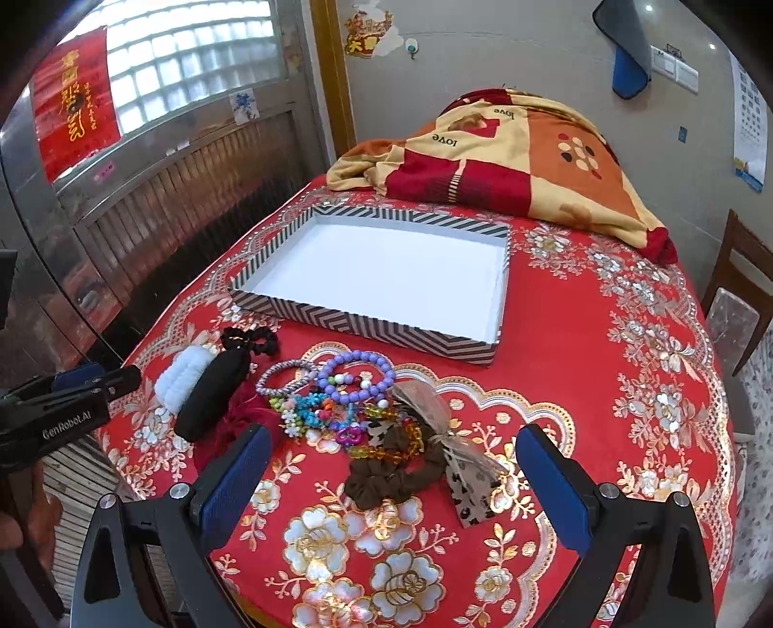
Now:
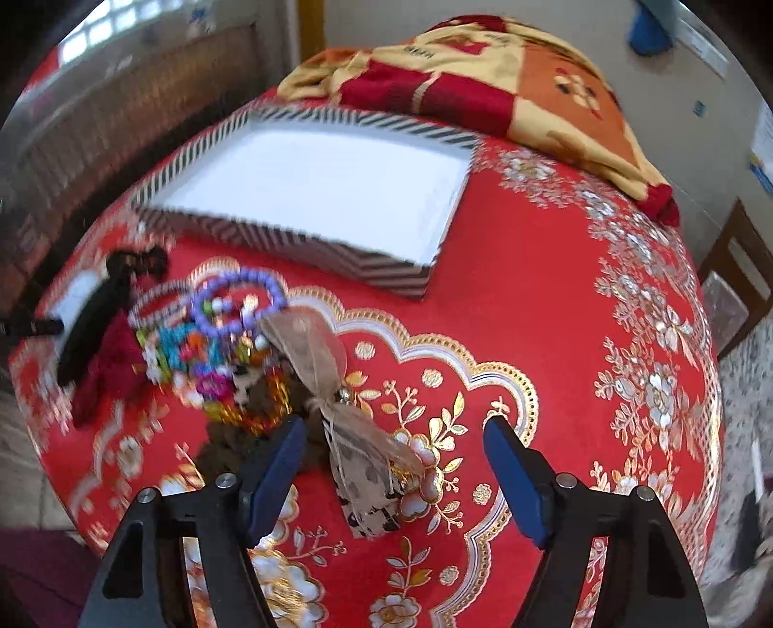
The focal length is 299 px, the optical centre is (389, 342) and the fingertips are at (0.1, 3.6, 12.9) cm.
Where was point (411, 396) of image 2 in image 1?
[491, 431]
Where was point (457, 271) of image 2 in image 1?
[509, 342]
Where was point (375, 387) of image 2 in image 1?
[467, 427]
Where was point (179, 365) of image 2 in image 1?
[318, 423]
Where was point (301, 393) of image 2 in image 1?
[427, 433]
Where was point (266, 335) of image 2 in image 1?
[397, 398]
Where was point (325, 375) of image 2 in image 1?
[441, 420]
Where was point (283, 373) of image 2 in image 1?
[412, 422]
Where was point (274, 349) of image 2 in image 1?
[402, 407]
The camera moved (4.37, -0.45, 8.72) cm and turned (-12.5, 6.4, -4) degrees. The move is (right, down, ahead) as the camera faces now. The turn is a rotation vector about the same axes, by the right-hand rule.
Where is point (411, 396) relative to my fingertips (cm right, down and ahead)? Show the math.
Same point in image 1: (491, 431)
Lens distortion: too large to triangulate
Depth ≈ 17.1 cm
Right of the camera = (x - centre x) * depth / focal length = (411 - 389) * 17.1 / 299 = 1.3 cm
Down from the camera = (y - centre y) * depth / focal length = (396 - 342) * 17.1 / 299 = 3.1 cm
From the fingertips = (right, down, depth) - fingertips = (1.3, 3.1, 17.1) - (0.1, 3.6, 12.9) = (1.2, -0.5, 4.2) cm
Would closing now pinch that exact spot? no
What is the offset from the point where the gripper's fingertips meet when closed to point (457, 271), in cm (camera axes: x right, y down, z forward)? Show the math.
Same point in image 1: (509, 342)
Lens distortion: too large to triangulate
Depth ≈ 21.6 cm
Right of the camera ≈ 5.1 cm
Down from the camera ≈ -5.3 cm
From the fingertips = (right, down, depth) - fingertips = (5.1, -5.3, 21.6) - (0.1, 3.6, 12.9) = (5.0, -8.9, 8.7) cm
Would closing now pinch that exact spot? no
